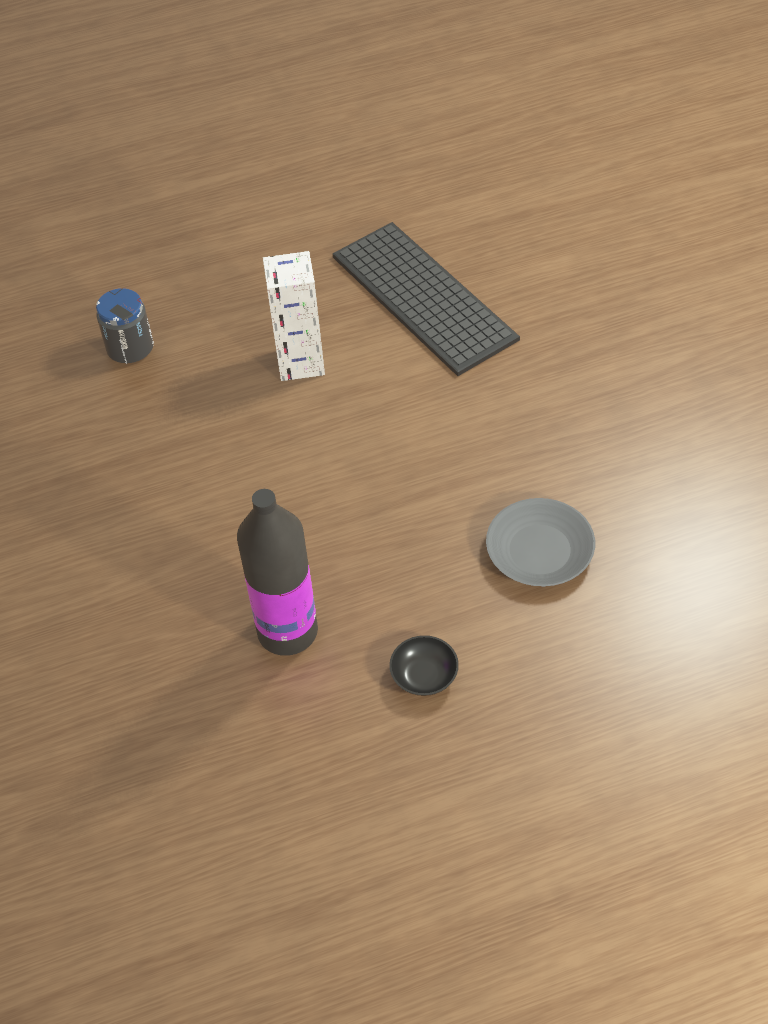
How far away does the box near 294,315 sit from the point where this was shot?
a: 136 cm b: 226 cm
b
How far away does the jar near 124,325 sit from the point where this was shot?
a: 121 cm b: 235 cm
b
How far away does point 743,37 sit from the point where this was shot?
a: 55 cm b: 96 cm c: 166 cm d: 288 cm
d
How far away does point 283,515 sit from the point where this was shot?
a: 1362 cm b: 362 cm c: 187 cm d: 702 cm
c
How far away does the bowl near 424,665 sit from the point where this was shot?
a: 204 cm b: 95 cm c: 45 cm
a
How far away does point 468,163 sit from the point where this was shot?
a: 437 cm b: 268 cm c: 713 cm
b
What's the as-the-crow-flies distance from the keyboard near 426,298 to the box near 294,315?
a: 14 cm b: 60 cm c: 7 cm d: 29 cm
d
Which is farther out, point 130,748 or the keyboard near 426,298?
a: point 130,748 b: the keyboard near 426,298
b
